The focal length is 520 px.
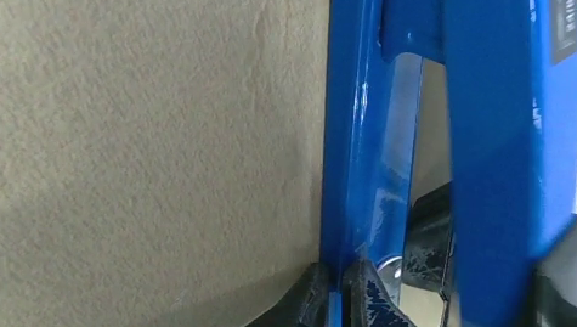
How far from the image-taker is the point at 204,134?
0.106 metres

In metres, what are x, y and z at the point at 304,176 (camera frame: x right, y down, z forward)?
(0.004, 0.003, 0.130)

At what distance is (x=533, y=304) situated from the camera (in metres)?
0.105

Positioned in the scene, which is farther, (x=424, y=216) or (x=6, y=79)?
(x=424, y=216)

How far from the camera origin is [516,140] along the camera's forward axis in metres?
0.095

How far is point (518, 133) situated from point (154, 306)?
0.084 m

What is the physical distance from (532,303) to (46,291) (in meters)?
0.095

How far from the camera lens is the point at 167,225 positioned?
10.9cm

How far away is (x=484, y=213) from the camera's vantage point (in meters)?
0.105

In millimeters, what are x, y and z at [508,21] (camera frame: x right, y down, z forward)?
(39, -25, 88)

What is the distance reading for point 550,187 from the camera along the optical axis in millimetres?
98

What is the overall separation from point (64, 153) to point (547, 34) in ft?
0.273

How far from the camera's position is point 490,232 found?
0.106 meters

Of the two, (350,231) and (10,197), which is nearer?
(10,197)

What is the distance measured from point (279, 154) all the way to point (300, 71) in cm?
2.0

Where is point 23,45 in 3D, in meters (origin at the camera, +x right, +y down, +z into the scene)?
(-0.036, -0.016, 0.080)

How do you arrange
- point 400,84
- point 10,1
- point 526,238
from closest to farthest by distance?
point 10,1
point 526,238
point 400,84

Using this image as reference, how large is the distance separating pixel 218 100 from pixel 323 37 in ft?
0.092

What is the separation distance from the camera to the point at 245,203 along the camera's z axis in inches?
4.77

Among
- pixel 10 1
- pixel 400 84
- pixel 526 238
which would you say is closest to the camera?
pixel 10 1

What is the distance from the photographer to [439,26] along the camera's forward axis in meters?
0.101

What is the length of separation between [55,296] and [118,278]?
11 mm

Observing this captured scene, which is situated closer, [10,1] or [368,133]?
[10,1]
